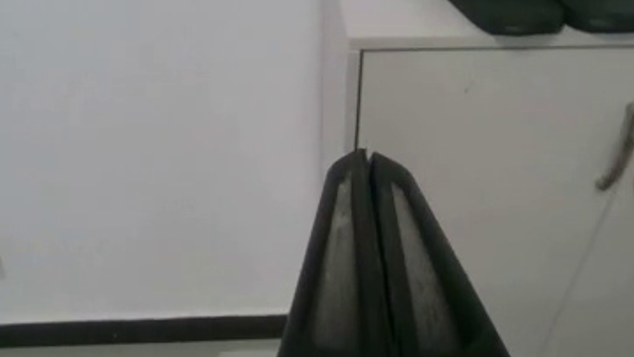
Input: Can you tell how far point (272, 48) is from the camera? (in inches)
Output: 24.8 inches
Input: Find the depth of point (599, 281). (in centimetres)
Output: 53.8 centimetres
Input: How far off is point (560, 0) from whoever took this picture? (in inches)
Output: 15.2 inches
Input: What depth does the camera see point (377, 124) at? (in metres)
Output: 0.401 metres
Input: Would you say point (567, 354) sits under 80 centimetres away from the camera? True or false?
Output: true
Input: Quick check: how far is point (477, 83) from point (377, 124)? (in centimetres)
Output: 7.2 centimetres
